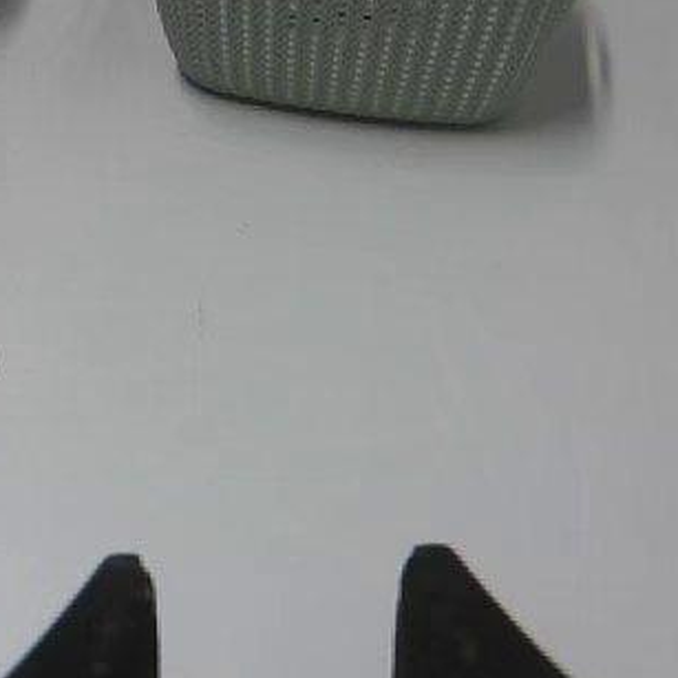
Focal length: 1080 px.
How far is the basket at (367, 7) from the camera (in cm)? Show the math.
Physical size ~ 17.4 cm
Opposite edges: (162, 24), (562, 24)
Apparent size = 562 - 162 = 400 px
Depth = focal length * physical size / apparent size = 1080 * 17.4 / 400 = 47.0 cm
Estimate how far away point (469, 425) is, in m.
0.40
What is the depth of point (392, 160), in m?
0.49
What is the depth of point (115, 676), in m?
0.09
